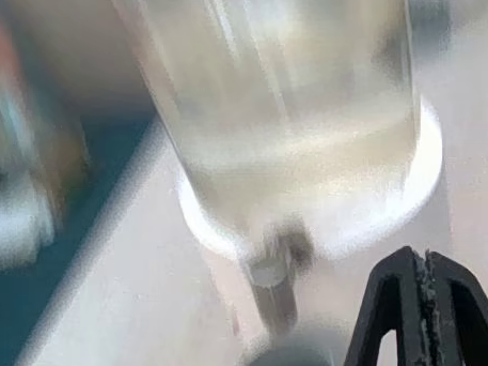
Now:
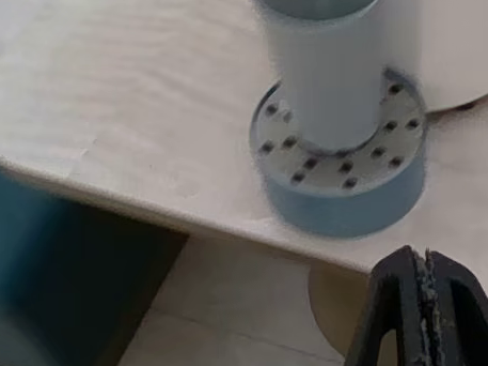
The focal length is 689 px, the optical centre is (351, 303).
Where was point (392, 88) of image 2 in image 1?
out of view
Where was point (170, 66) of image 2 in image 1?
out of view
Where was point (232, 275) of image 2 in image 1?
out of view
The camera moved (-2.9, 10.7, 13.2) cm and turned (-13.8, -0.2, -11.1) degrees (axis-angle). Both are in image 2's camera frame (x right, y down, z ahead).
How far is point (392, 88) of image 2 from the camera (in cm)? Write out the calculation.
Match in image 1: out of view, so can't triangulate
Estimated depth ~ 47.5 cm
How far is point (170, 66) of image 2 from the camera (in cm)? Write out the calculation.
Match in image 1: out of view, so can't triangulate
Estimated depth ~ 57.5 cm
